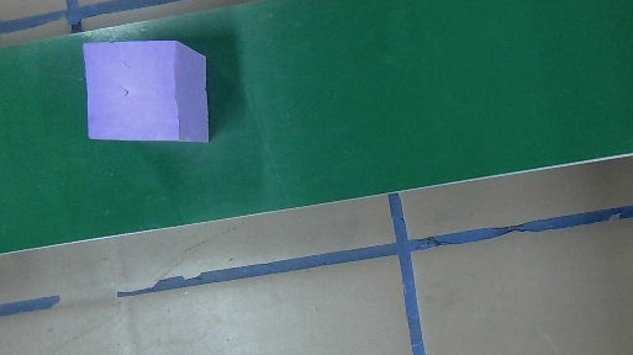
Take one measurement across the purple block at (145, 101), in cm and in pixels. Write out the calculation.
Real span ≈ 6.4 cm
Edge pixels: (145, 41), (145, 139)
Span in pixels = 139 - 41 = 98 px
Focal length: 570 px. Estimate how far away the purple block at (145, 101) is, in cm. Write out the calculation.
Distance = focal length * real span / span in pixels = 570 * 6.4 / 98 = 37.2 cm
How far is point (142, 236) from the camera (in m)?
0.493
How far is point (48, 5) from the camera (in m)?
0.481
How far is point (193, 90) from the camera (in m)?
0.395
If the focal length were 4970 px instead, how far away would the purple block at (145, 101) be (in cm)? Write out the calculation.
Distance = focal length * real span / span in pixels = 4970 * 6.4 / 98 = 324.6 cm
